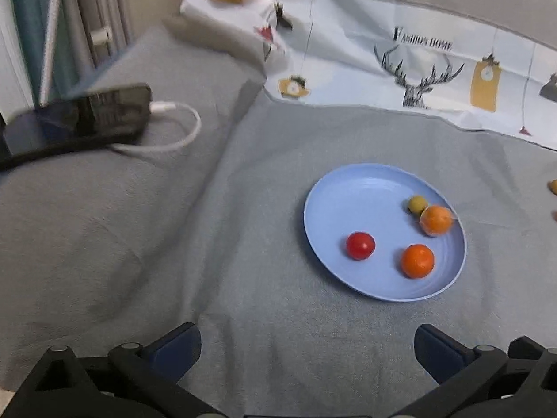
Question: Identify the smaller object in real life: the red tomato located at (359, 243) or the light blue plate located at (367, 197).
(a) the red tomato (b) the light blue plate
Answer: (a)

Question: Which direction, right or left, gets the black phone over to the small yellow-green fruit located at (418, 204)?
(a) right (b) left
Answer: (a)

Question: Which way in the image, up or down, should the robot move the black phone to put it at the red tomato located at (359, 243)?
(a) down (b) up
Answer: (a)

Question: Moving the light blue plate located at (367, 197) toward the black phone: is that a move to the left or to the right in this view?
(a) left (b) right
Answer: (a)

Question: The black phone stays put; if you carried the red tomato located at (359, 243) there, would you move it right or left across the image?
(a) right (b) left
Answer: (b)

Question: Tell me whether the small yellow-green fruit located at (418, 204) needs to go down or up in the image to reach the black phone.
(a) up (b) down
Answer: (a)

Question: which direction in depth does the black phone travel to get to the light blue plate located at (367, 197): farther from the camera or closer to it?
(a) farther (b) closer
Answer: (a)

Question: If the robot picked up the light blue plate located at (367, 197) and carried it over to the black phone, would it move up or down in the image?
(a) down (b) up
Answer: (b)

